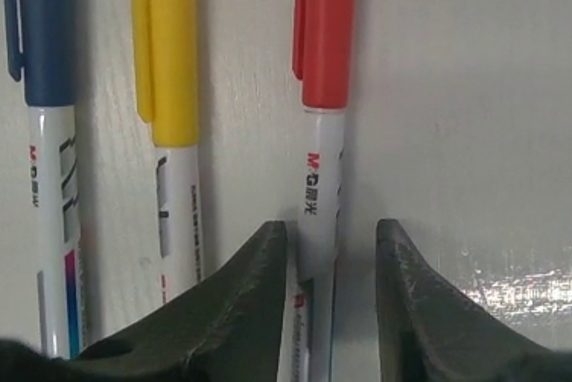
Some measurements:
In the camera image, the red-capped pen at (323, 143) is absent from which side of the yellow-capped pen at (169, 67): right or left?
Left
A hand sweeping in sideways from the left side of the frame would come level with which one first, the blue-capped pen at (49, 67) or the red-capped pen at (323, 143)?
The blue-capped pen
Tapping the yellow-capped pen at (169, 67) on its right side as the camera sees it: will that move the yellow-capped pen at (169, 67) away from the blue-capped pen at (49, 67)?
No
